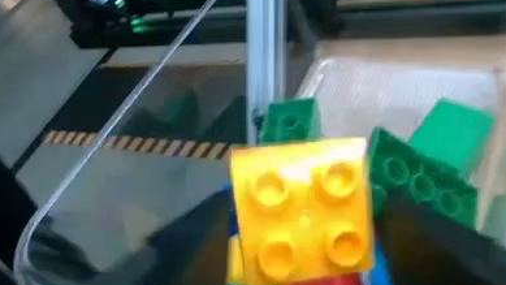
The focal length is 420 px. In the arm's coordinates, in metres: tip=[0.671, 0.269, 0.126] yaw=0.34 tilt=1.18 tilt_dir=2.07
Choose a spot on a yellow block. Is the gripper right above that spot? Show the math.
Yellow block: at (301, 214)
Going straight down, the gripper lands at: (311, 205)
Error right in the image: about -0.001 m
Error up in the image: about -0.007 m
Image right, in the arm's axes = (cos(yaw), sin(yaw)) = (cos(0.34), sin(0.34)) = (0.943, 0.333)
Image up, in the arm's axes = (-sin(yaw), cos(yaw)) = (-0.333, 0.943)
Move = error right * image right + error up * image up = -0.001 * (0.943, 0.333) + (-0.007) * (-0.333, 0.943) = (0.001, -0.007) m
Goal = tip + move = (0.671, 0.269) + (0.001, -0.007) = (0.672, 0.262) m
Length of the move = sqrt(0.001^2 + (-0.007)^2) = 0.007 m
Lined up (within 0.02 m)? 0.007 < 0.02, so yes
